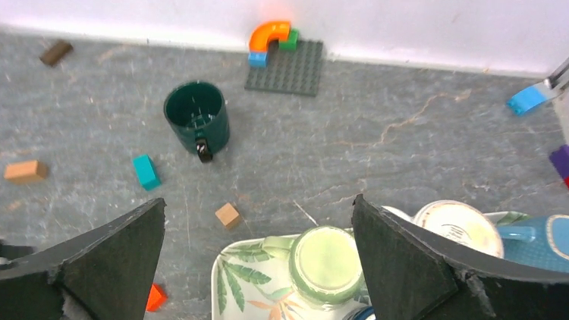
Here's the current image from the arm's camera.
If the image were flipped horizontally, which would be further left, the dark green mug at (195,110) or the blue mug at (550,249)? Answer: the blue mug
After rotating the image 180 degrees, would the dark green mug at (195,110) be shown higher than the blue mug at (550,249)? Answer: no
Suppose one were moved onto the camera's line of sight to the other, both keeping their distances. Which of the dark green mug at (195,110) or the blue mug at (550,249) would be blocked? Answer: the dark green mug
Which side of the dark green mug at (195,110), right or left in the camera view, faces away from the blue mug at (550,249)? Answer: left
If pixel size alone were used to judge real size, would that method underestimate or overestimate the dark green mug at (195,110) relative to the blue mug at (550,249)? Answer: underestimate
